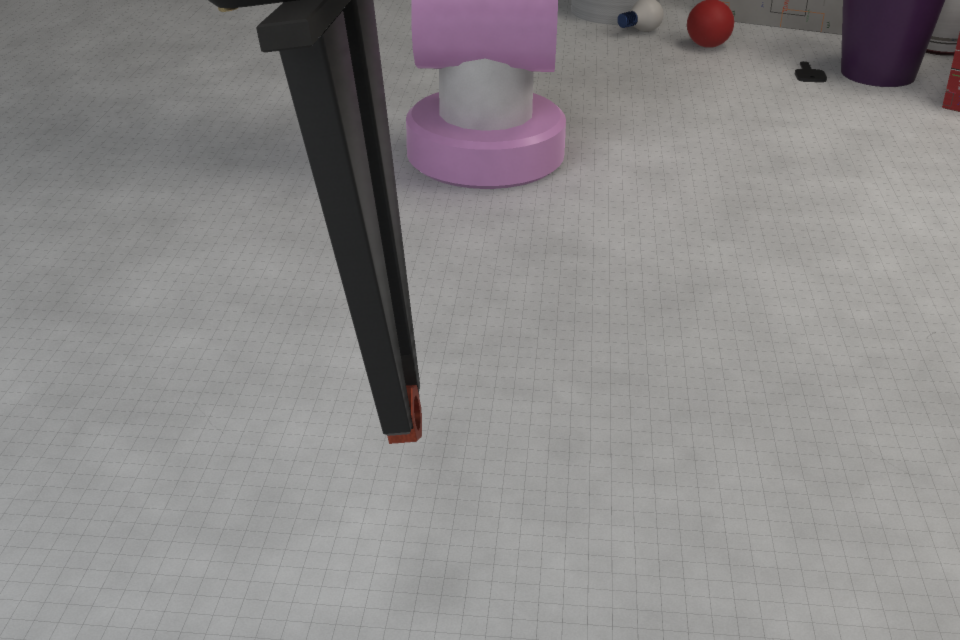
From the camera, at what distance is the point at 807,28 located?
3.615 ft

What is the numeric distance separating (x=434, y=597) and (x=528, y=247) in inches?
12.04

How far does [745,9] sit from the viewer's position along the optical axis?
3.657 feet

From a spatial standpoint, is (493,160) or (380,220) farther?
(493,160)

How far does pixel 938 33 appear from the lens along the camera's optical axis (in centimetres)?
103.3

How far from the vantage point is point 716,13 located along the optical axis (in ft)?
3.375

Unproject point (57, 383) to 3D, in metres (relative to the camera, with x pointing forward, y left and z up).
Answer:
(0.592, 0.218, -0.033)

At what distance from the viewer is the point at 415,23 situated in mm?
747

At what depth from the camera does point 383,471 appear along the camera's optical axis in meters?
0.534

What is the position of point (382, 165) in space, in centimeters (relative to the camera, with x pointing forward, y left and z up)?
(32.0, 2.7, 4.3)

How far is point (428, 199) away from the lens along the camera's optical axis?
780 millimetres

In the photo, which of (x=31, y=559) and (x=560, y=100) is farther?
(x=560, y=100)

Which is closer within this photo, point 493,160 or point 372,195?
point 372,195

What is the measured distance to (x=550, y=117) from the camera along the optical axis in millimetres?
816

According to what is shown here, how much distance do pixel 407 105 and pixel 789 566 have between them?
21.94 inches

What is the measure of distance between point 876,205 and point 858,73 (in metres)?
0.245

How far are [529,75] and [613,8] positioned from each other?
35.2 centimetres
